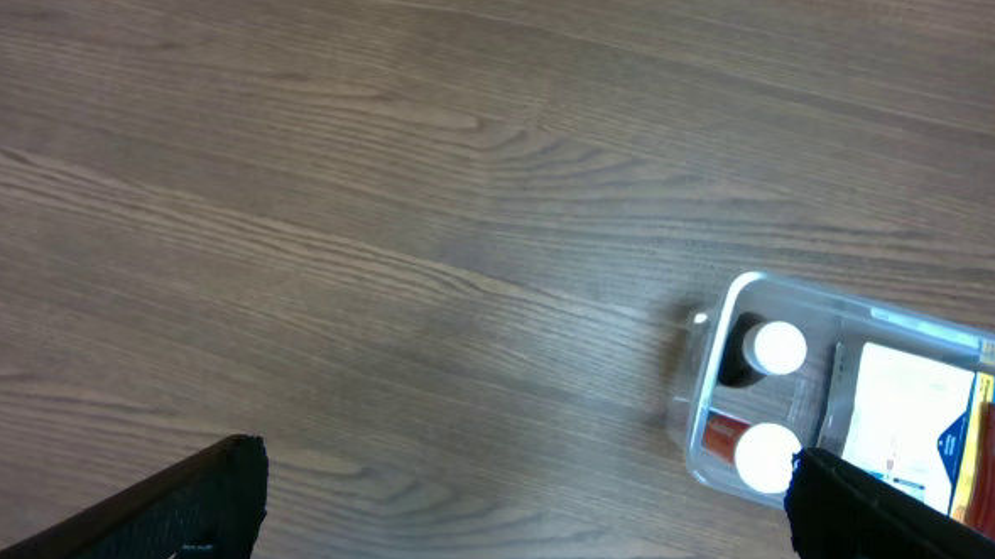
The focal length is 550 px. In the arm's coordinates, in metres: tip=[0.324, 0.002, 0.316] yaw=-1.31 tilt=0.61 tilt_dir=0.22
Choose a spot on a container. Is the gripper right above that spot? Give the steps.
Container: pixel (837, 318)
Where the gripper would land: (512, 384)
Offset right in the picture ≈ 0.251 m
Offset up in the picture ≈ 0.053 m
Picture right, in the arm's axes = (cos(yaw), sin(yaw)) = (cos(-1.31), sin(-1.31)) = (0.258, -0.966)
Picture up, in the arm's axes = (-sin(yaw), cos(yaw)) = (0.966, 0.258)
Move = offset right · picture right + offset up · picture up = 0.251 · (0.258, -0.966) + 0.053 · (0.966, 0.258) = (0.116, -0.229) m
Goal = tip + move = (0.324, 0.002) + (0.116, -0.229) = (0.440, -0.227) m
Distance to move = √(0.116² + (-0.229)²) = 0.257 m
Lined up (within 0.02 m)? 0.257 ≥ 0.02, so no
